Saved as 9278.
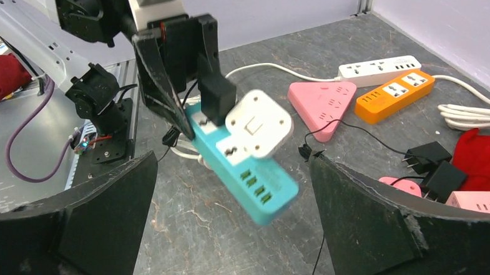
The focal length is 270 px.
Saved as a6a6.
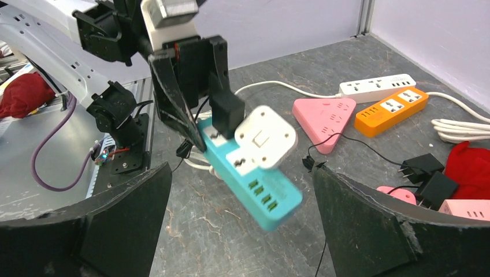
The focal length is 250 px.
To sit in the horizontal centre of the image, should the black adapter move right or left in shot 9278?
left
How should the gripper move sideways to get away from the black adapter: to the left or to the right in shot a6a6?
left
